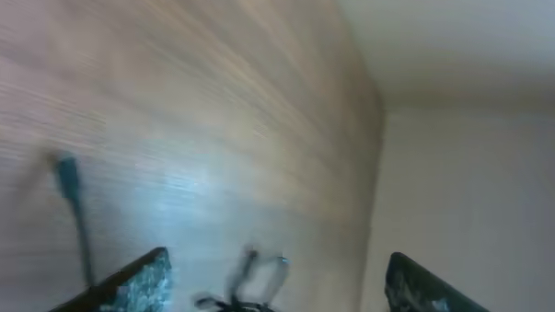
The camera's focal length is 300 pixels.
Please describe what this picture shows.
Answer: The picture is a blurry, tilted view of a brown, wood-like surface beside a pale area, with a thin dark teal object, a dark looped object and dark gripper parts near the lower edge.
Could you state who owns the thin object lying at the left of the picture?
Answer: The photo does not reveal who owns it.
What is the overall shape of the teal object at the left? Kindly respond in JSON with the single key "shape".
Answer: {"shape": "long and thin"}
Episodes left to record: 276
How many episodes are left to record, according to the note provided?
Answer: 276 episodes
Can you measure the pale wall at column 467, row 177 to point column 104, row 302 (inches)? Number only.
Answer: 39.7
